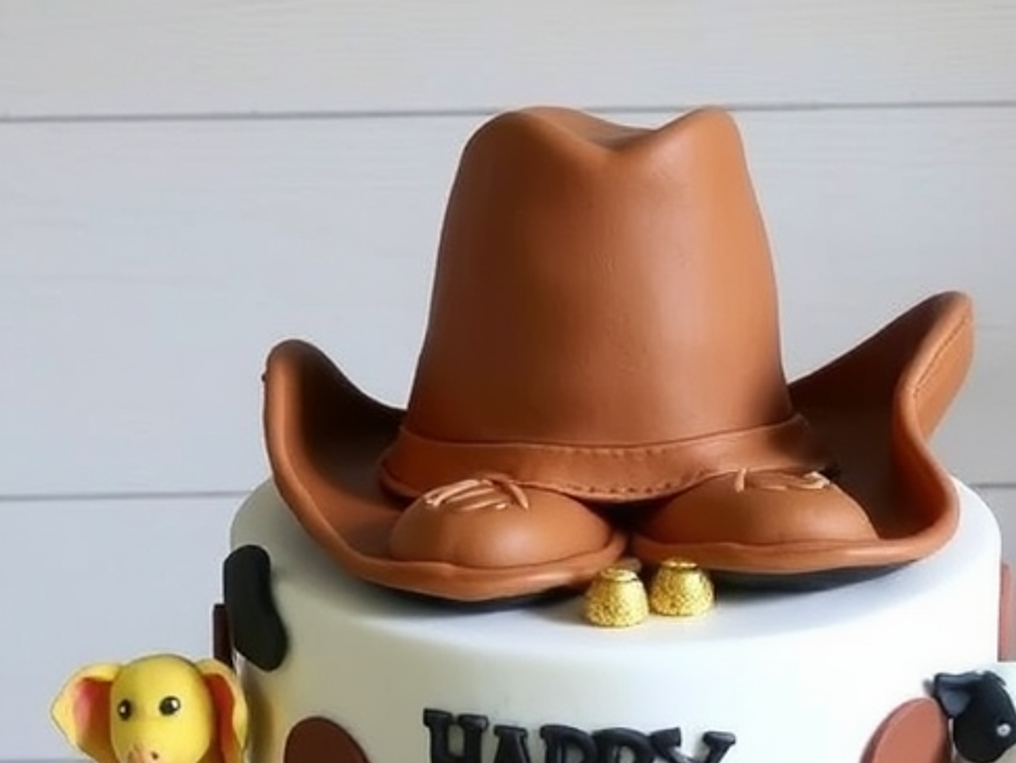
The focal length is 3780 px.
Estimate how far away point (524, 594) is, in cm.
88.1
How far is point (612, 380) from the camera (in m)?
0.911
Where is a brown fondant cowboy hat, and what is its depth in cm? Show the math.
Position in the image: (619, 386)
Edges: (271, 386), (960, 380)
Apparent size = √((960 - 271)² + (386 - 380)²) = 689 px
True size ≈ 16.7 cm
Depth = focal length × true size / apparent size = 3780 × 16.7 / 689 = 91.6 cm
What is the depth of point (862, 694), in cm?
88.6
